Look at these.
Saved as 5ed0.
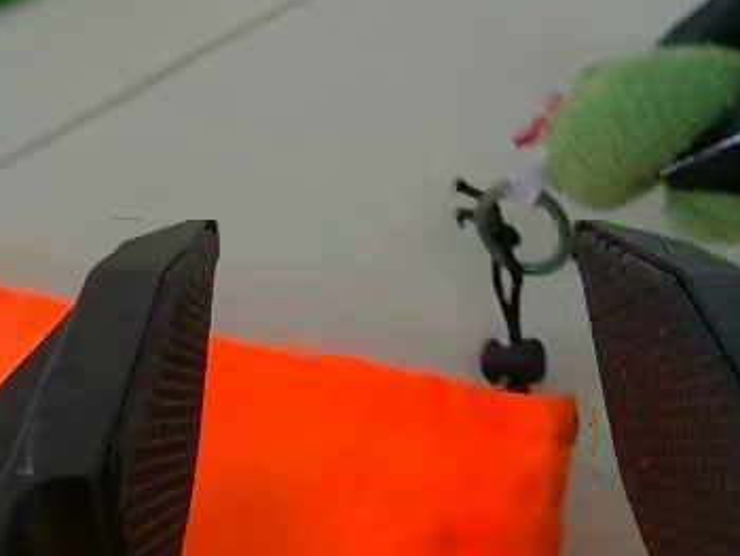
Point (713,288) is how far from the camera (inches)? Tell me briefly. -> Looks like 3.1 inches.
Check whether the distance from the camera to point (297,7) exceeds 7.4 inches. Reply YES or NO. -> YES
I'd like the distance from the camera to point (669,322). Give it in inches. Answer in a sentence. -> The depth is 3.2 inches.
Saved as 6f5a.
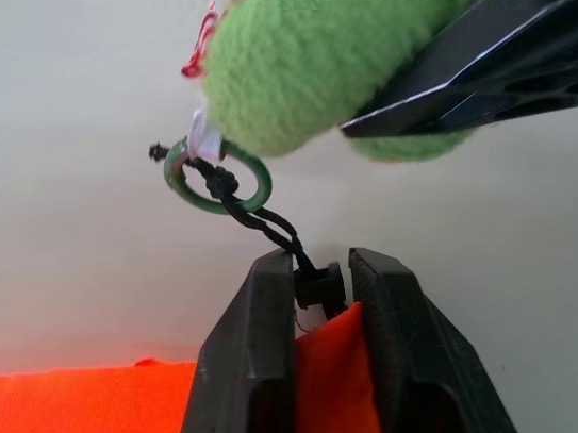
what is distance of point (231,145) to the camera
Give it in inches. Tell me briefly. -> Somewhere near 3.0 inches.
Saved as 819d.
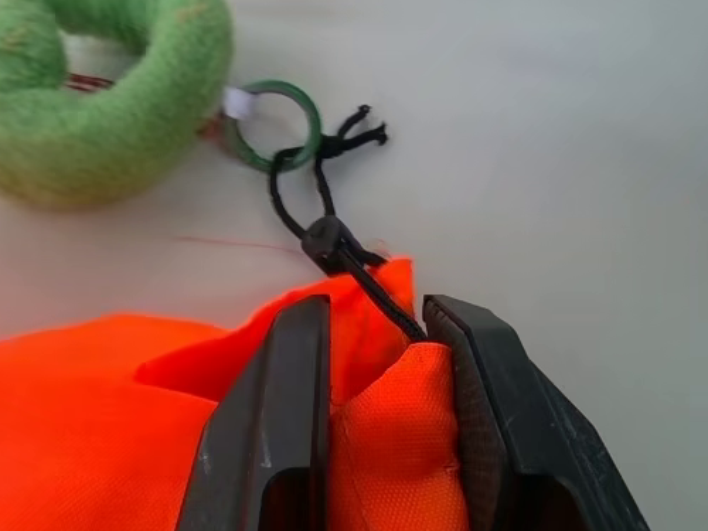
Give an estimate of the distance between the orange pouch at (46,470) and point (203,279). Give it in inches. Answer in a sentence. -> I'd say 1.9 inches.
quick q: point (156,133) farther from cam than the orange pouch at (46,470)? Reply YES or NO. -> YES
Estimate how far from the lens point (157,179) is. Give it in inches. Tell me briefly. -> Looks like 4.9 inches.
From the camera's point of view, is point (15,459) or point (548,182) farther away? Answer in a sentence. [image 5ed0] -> Point (548,182) is more distant.
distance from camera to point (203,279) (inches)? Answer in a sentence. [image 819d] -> I'd estimate 4.7 inches.
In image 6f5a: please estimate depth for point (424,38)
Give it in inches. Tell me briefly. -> Depth: 2.6 inches.
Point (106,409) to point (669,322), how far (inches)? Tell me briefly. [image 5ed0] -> approx 2.0 inches
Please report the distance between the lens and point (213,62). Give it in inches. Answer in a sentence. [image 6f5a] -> It's about 2.7 inches away.
